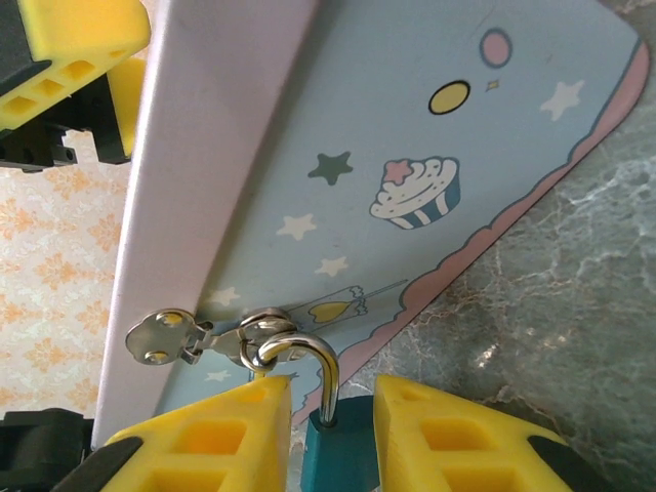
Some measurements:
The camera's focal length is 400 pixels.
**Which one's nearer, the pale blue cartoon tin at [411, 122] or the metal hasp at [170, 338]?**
the pale blue cartoon tin

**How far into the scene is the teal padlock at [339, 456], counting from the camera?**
0.100 meters

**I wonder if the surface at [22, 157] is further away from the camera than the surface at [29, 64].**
yes

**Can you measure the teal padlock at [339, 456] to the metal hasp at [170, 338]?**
0.052 meters

